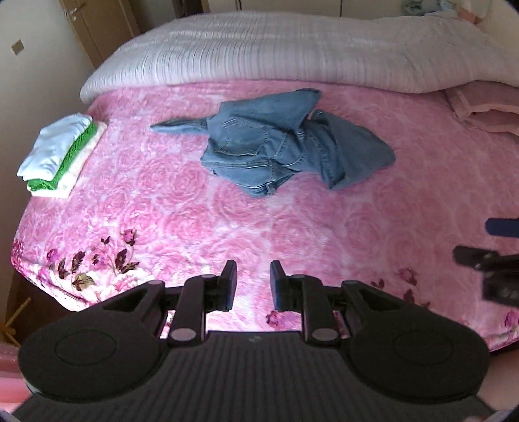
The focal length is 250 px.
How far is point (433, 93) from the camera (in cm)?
71.1
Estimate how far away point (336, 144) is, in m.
0.51
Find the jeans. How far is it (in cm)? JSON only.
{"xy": [285, 140], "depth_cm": 48.2}
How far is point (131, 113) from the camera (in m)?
0.76
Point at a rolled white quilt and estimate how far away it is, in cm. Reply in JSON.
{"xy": [292, 49], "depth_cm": 69.8}
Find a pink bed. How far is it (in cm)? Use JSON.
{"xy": [227, 227], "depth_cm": 51.4}
